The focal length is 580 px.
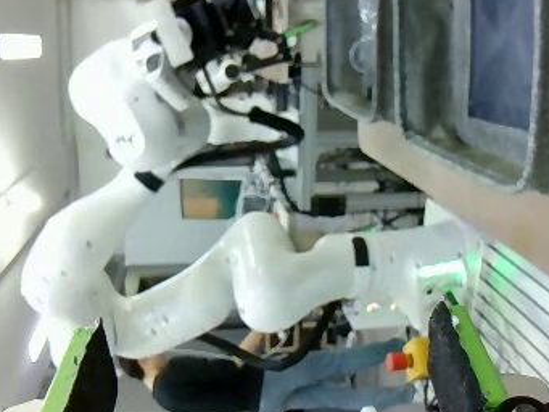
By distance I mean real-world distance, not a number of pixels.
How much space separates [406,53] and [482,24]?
96 millimetres

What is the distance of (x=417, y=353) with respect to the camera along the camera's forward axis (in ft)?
3.574

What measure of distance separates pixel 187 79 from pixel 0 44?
3.671 metres

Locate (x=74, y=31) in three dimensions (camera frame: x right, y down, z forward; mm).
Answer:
(-1987, -1732, 5479)

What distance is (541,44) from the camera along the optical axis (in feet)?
1.234

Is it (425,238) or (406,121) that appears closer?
(406,121)

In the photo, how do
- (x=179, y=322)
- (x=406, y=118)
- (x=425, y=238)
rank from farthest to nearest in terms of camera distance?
(x=425, y=238), (x=179, y=322), (x=406, y=118)

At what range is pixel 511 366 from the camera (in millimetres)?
817

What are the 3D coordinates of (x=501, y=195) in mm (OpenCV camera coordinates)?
(240, -9, 593)

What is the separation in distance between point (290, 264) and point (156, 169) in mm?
268

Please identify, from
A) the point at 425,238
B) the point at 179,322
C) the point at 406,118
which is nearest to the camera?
the point at 406,118

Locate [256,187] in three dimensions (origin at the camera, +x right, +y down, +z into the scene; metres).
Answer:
(-0.088, -0.092, 2.942)

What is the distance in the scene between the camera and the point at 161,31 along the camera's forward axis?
634mm

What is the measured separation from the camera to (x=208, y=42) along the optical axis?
2.222 feet

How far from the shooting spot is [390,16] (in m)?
0.703

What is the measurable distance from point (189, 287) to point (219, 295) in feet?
0.164

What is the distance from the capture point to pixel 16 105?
4.092 meters

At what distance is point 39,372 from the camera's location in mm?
4222

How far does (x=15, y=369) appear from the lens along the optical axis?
3723 mm

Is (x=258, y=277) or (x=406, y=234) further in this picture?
(x=406, y=234)

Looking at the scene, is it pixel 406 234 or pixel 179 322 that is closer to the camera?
pixel 179 322

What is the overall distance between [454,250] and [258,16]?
53.4 cm

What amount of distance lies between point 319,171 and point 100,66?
6.030 ft
